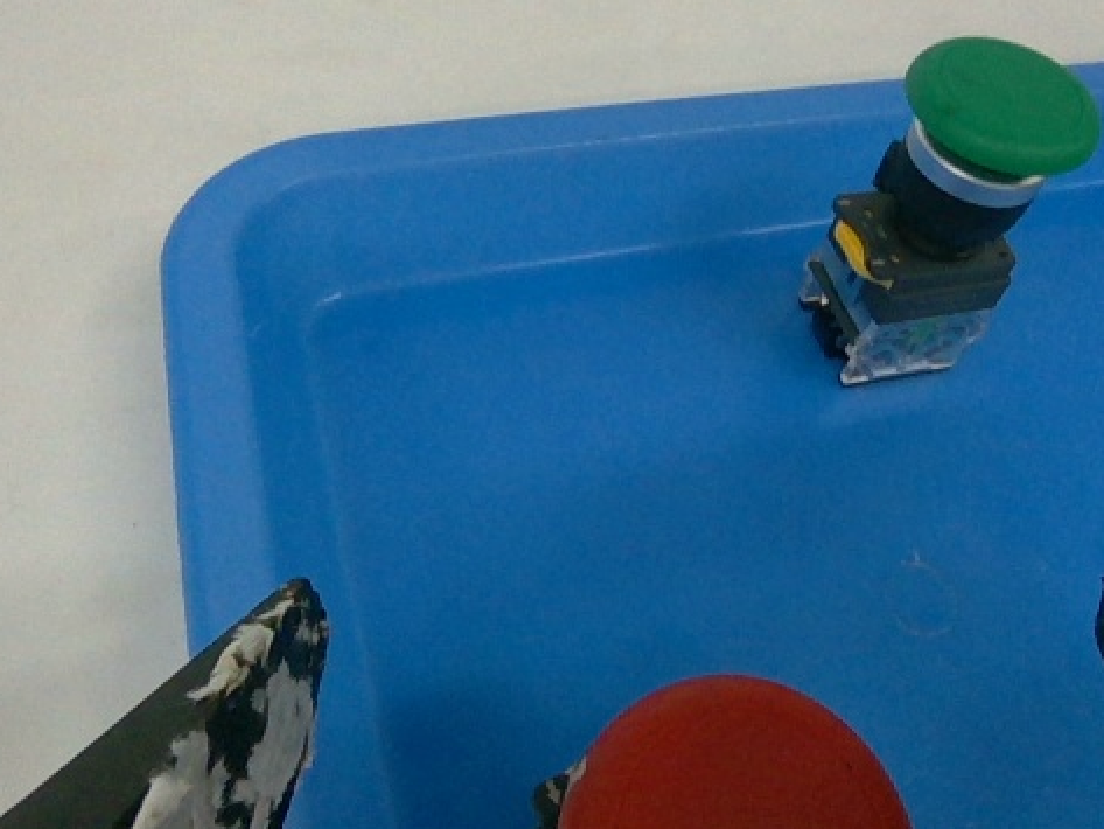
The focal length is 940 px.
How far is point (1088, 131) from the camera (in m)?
0.177
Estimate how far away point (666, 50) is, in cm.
30.7
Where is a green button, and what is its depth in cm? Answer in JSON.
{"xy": [1000, 106], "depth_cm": 17.6}
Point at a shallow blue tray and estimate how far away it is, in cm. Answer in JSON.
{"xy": [507, 391], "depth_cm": 21.3}
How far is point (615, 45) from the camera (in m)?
0.303
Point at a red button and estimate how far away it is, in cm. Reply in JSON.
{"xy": [724, 811], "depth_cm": 9.8}
